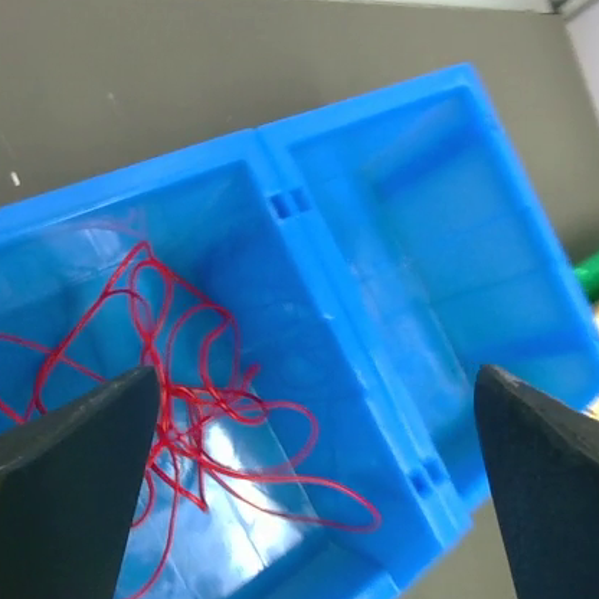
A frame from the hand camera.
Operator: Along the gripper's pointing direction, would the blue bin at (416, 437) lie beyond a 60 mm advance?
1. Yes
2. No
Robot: 2.
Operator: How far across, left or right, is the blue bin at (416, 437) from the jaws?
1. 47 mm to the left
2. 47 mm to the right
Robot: 2.
